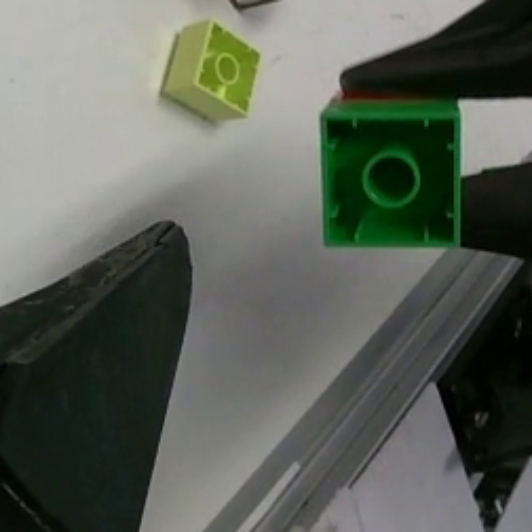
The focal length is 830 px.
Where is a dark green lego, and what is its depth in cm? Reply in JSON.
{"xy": [391, 153], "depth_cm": 18.7}
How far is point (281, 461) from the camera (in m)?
0.383
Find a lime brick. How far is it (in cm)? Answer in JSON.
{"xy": [214, 66], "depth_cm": 34.8}
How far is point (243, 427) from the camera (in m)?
0.366
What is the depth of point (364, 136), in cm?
19.2
